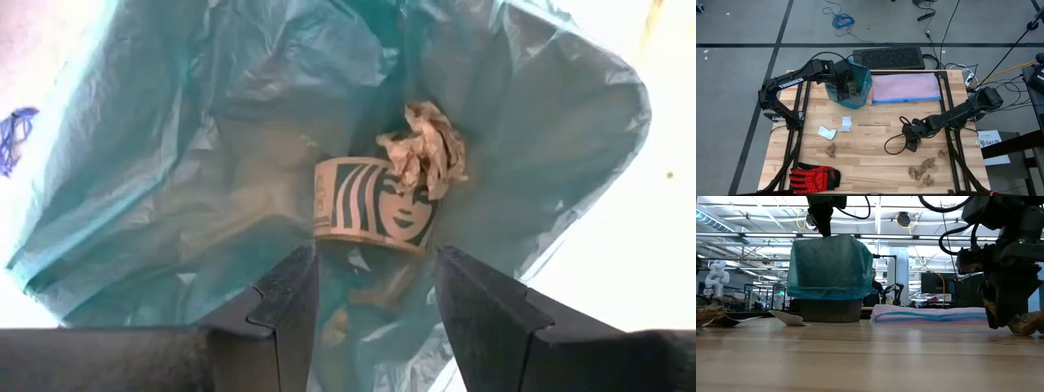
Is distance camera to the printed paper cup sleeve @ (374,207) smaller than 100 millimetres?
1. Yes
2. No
2. No
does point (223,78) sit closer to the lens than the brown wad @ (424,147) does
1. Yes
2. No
1. Yes
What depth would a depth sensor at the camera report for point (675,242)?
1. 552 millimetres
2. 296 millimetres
2. 296 millimetres
